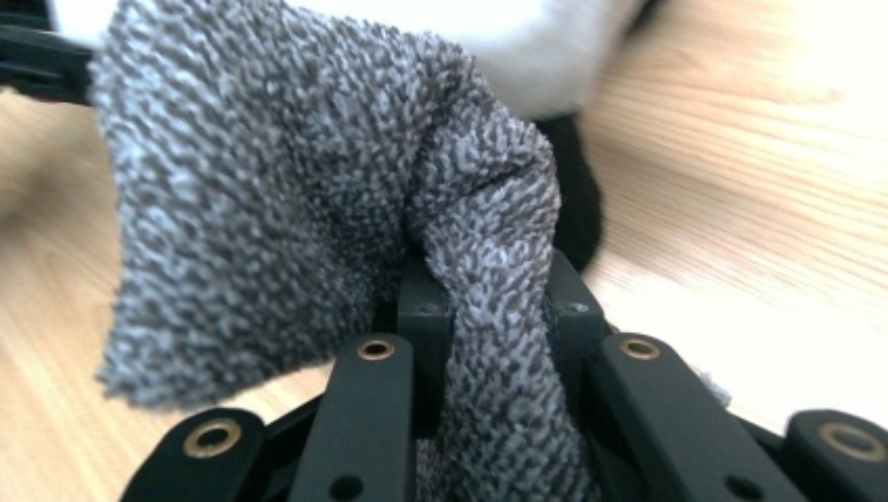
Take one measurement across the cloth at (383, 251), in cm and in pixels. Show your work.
True span ≈ 6.8 cm
Edge pixels: (124, 251), (551, 251)
Apparent span = 551 − 124 = 427 px
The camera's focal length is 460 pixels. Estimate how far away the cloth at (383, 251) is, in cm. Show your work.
Distance = focal length × true span ÷ apparent span = 460 × 6.8 ÷ 427 = 7.3 cm
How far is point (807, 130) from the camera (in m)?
0.15
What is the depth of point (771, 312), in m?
0.14
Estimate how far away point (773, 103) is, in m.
0.16
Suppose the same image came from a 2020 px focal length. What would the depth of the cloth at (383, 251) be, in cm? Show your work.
Distance = focal length × true span ÷ apparent span = 2020 × 6.8 ÷ 427 = 32.2 cm
